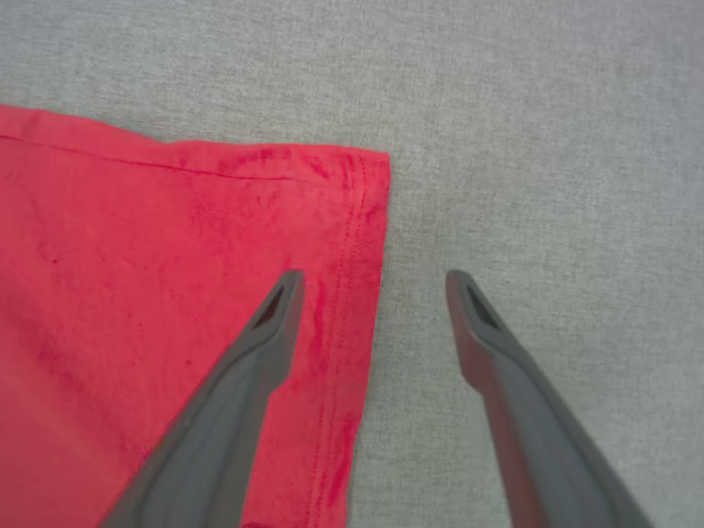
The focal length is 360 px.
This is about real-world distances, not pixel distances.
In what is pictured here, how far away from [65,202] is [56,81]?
5.8 centimetres

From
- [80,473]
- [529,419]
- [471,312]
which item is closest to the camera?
[529,419]

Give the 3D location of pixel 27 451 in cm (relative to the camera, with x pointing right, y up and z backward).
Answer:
(-13.9, -8.1, -15.5)

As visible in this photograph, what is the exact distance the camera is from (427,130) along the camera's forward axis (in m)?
0.162

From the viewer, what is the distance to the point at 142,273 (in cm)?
15.6

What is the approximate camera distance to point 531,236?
0.527 feet

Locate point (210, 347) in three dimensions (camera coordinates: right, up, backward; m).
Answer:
(-0.060, -0.035, -0.155)

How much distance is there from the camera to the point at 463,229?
160 millimetres

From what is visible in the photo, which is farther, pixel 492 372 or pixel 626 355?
pixel 626 355

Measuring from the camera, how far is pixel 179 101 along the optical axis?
0.162m

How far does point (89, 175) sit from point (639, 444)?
0.281 m

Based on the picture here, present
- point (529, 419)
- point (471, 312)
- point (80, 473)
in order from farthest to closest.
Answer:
1. point (80, 473)
2. point (471, 312)
3. point (529, 419)

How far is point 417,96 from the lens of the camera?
0.536 ft

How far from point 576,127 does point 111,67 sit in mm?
218

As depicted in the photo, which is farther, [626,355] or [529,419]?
[626,355]

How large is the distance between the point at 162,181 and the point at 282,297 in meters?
0.099

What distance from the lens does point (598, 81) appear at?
0.166 m

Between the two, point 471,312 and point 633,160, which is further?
point 633,160

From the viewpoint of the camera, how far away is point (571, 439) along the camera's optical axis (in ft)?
0.195

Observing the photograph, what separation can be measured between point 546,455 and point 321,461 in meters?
0.120

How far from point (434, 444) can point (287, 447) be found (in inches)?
2.53

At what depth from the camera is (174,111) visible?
162mm

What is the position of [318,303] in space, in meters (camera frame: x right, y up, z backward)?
(-0.014, -0.017, -0.156)
